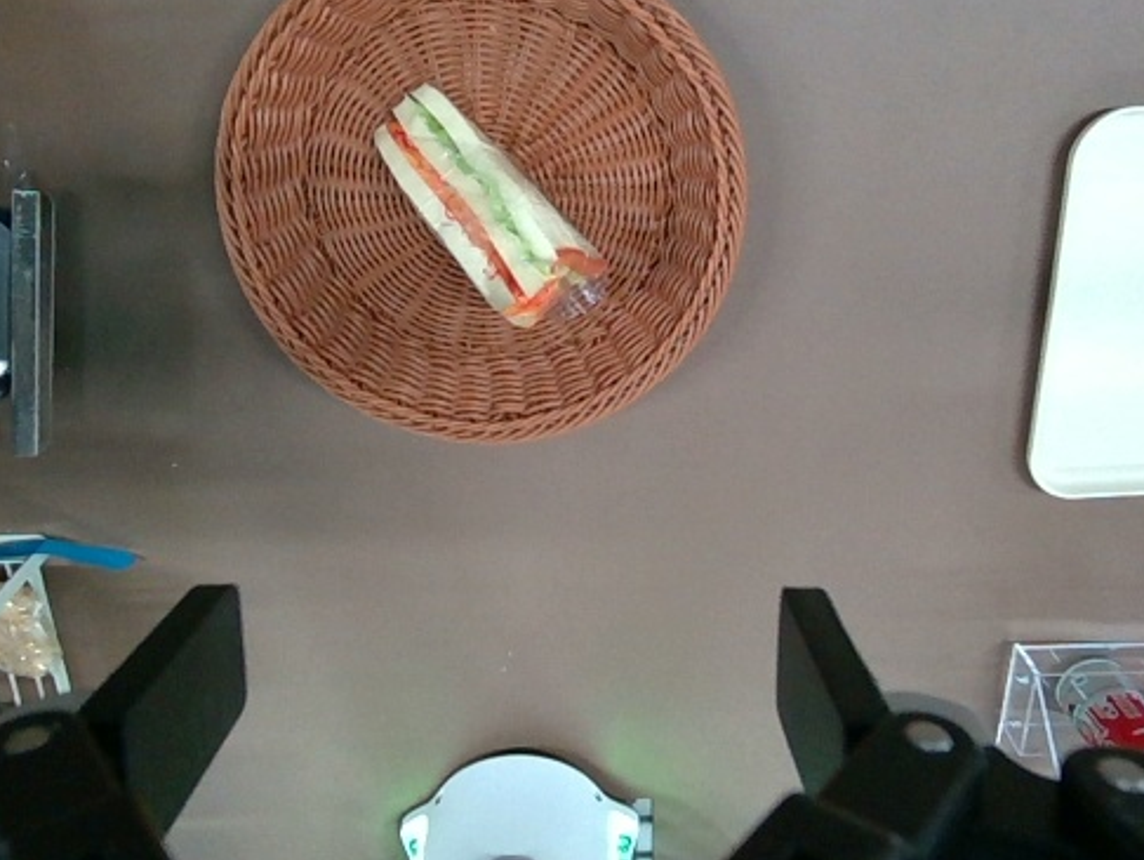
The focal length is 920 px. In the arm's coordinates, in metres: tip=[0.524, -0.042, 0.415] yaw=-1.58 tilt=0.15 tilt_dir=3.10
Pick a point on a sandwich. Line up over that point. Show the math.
Sandwich: pixel (535, 267)
Going straight down, the gripper lands at: (560, 214)
Error right in the picture ≈ -0.012 m
Error up in the picture ≈ -0.017 m
Picture right, in the arm's axes = (cos(yaw), sin(yaw)) = (cos(-1.58), sin(-1.58)) = (-0.009, -1.000)
Picture up, in the arm's axes = (-sin(yaw), cos(yaw)) = (1.000, -0.009)
Move = error right × picture right + error up × picture up = -0.012 × (-0.009, -1.000) + (-0.017) × (1.000, -0.009) = (-0.017, 0.012) m
Goal = tip + move = (0.524, -0.042) + (-0.017, 0.012) = (0.507, -0.030) m
Length of the move = √((-0.017)² + 0.012²) = 0.021 m
Lined up before moving (within 0.02 m)? 0.021 ≥ 0.02, so no
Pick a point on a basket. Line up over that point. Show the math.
Basket: pixel (535, 27)
Going straight down, the gripper lands at: (560, 214)
Error right in the picture ≈ -0.014 m
Error up in the picture ≈ 0.094 m
Picture right, in the arm's axes = (cos(yaw), sin(yaw)) = (cos(-1.58), sin(-1.58)) = (-0.009, -1.000)
Picture up, in the arm's axes = (-sin(yaw), cos(yaw)) = (1.000, -0.009)
Move = error right × picture right + error up × picture up = -0.014 × (-0.009, -1.000) + 0.094 × (1.000, -0.009) = (0.094, 0.013) m
Goal = tip + move = (0.524, -0.042) + (0.094, 0.013) = (0.618, -0.029) m
Length of the move = √(0.094² + 0.013²) = 0.095 m
Lined up before moving (within 0.02 m)? 0.095 ≥ 0.02, so no
